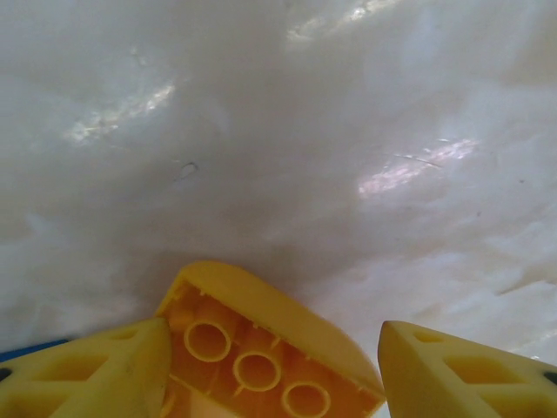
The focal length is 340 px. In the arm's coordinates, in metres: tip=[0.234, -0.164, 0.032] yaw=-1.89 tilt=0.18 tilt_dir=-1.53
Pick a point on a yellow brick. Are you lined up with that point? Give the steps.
Yellow brick: at (261, 348)
Where the gripper would land: (275, 336)
Gap right in the image: about -0.004 m
Gap up in the image: about 0.000 m
Image right, in the arm's axes = (cos(yaw), sin(yaw)) = (cos(-1.89), sin(-1.89)) = (-0.314, -0.949)
Image up, in the arm's axes = (-sin(yaw), cos(yaw)) = (0.949, -0.314)
Move = gap right * image right + gap up * image up = -0.004 * (-0.314, -0.949) + 0.000 * (0.949, -0.314) = (0.001, 0.004) m
Goal = tip + move = (0.234, -0.164) + (0.001, 0.004) = (0.235, -0.160) m
Distance to move = sqrt(0.001^2 + 0.004^2) = 0.004 m
Lined up (within 0.02 m)? 0.004 < 0.02, so yes
